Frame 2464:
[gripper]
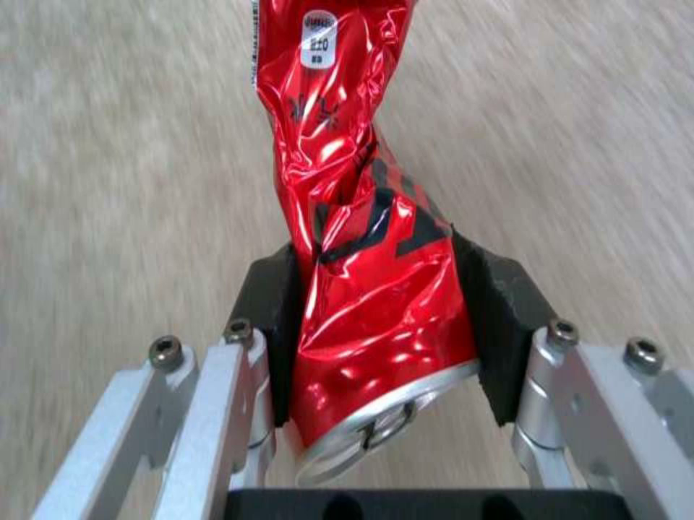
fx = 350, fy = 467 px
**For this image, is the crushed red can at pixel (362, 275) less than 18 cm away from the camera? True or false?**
true

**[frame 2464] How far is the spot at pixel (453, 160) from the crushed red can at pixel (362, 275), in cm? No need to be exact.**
11 cm

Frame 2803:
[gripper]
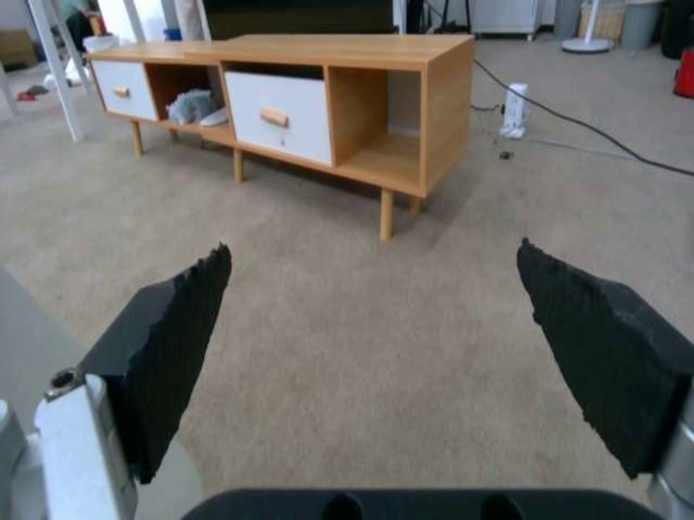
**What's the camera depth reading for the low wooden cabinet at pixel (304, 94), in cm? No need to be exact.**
103 cm

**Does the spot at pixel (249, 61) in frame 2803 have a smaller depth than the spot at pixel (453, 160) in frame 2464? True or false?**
false

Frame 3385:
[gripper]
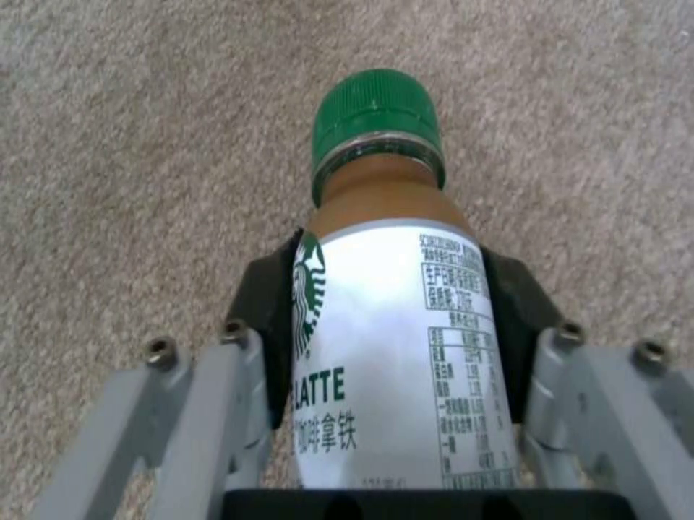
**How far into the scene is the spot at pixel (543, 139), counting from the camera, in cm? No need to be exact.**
14 cm

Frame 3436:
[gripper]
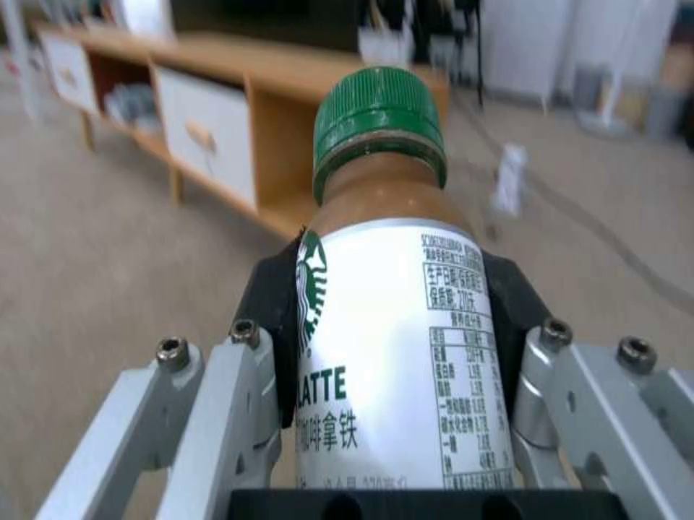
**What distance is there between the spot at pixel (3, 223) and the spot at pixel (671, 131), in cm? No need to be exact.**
328 cm

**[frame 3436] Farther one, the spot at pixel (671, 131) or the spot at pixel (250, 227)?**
the spot at pixel (671, 131)

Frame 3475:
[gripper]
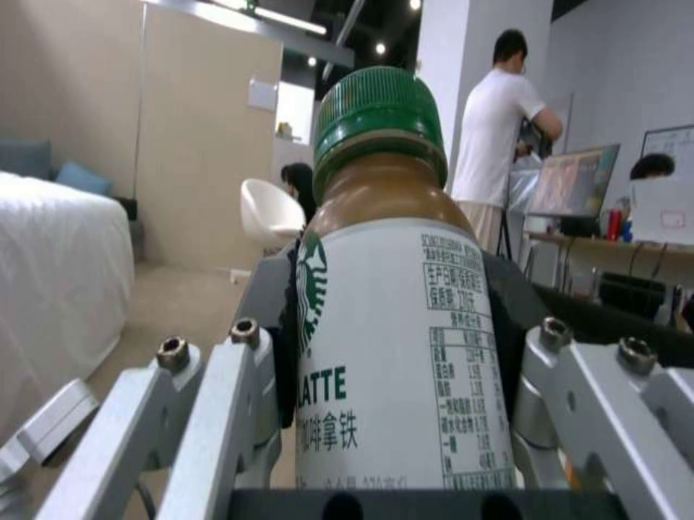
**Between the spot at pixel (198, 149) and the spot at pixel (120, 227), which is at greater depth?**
the spot at pixel (198, 149)

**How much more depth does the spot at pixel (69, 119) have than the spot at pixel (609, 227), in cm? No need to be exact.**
109 cm

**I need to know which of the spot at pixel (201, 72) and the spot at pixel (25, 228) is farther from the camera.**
the spot at pixel (201, 72)

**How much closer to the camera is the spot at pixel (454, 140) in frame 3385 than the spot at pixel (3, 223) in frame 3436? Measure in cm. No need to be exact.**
88 cm

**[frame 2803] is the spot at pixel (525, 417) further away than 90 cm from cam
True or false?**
false

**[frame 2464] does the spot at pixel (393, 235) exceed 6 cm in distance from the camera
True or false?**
true

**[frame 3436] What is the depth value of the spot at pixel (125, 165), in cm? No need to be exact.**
140 cm

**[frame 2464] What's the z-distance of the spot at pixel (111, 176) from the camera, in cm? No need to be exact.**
18 cm

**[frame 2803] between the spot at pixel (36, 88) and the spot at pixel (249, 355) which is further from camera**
the spot at pixel (36, 88)

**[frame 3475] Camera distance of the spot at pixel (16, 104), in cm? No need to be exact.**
307 cm

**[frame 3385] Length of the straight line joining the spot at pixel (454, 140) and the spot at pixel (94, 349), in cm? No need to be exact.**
14 cm

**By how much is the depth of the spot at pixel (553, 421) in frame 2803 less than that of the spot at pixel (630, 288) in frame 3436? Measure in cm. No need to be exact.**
35 cm

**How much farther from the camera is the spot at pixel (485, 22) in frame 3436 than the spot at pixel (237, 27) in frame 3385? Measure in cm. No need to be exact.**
282 cm

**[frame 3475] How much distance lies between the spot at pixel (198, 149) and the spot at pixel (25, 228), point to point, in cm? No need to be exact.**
263 cm

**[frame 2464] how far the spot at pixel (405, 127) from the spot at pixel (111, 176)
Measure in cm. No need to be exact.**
15 cm

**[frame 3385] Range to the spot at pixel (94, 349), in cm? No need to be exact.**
12 cm

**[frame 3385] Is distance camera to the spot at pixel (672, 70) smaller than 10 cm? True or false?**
false

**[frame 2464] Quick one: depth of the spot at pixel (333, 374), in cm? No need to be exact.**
9 cm

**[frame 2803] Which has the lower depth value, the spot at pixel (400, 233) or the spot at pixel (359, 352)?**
the spot at pixel (359, 352)

